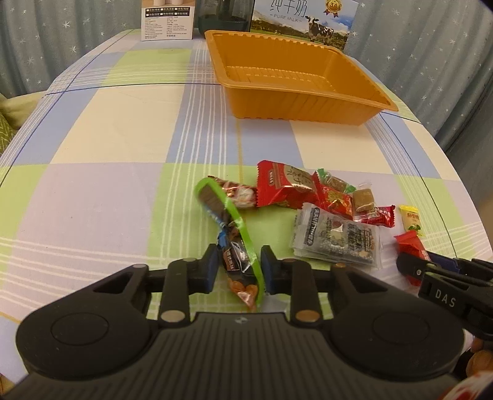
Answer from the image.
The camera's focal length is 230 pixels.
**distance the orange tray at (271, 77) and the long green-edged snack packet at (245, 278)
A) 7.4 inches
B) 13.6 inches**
B

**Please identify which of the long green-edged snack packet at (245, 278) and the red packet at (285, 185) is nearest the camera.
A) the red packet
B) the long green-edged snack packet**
B

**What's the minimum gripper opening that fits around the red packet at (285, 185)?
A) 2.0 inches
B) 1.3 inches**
A

